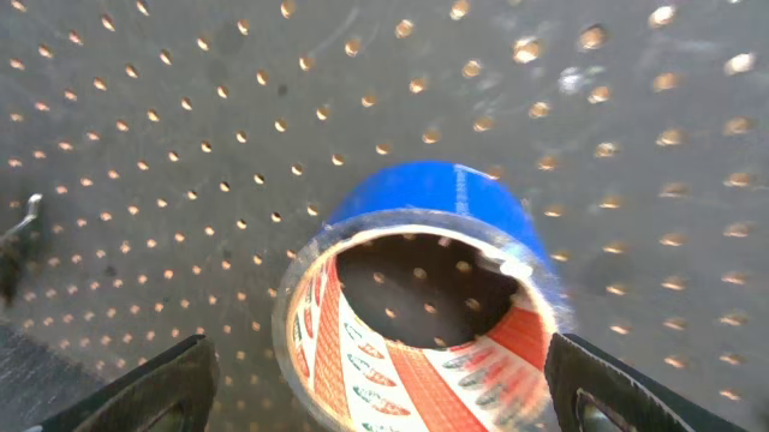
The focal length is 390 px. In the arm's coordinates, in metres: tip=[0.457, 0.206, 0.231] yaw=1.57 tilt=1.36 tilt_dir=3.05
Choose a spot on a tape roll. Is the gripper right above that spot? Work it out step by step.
Tape roll: pixel (434, 205)
Going straight down, the gripper lands at: (326, 408)
Offset right in the picture: about 0.003 m
Offset up in the picture: about 0.026 m
Picture right, in the arm's axes = (cos(yaw), sin(yaw)) = (cos(1.57), sin(1.57)) = (0.001, 1.000)
Picture up, in the arm's axes = (-sin(yaw), cos(yaw)) = (-1.000, 0.001)
Move = offset right * picture right + offset up * picture up = 0.003 * (0.001, 1.000) + 0.026 * (-1.000, 0.001) = (-0.026, 0.003) m
New position = tip + move = (0.457, 0.206) + (-0.026, 0.003) = (0.431, 0.209) m
Length of the move = sqrt((-0.026)^2 + 0.003^2) = 0.026 m
Lined up (within 0.02 m)? 0.026 >= 0.02, so no
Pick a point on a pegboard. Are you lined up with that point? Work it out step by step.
Pegboard: pixel (180, 120)
Going straight down, the gripper lands at: (326, 408)
Offset right in the picture: about -0.082 m
Offset up in the picture: about 0.092 m
Picture right, in the arm's axes = (cos(yaw), sin(yaw)) = (cos(1.57), sin(1.57)) = (0.001, 1.000)
Picture up, in the arm's axes = (-sin(yaw), cos(yaw)) = (-1.000, 0.001)
Move = offset right * picture right + offset up * picture up = -0.082 * (0.001, 1.000) + 0.092 * (-1.000, 0.001) = (-0.092, -0.082) m
New position = tip + move = (0.457, 0.206) + (-0.092, -0.082) = (0.365, 0.124) m
Length of the move = sqrt((-0.092)^2 + (-0.082)^2) = 0.123 m
Lined up (within 0.02 m)? 0.123 >= 0.02, so no
